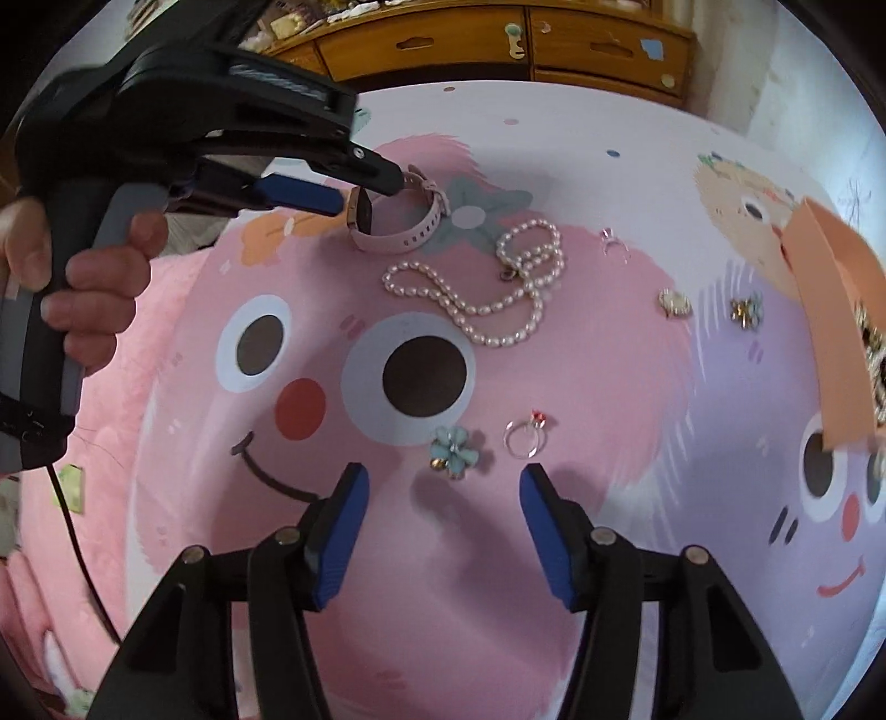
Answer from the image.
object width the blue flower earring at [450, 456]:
2.2 cm.
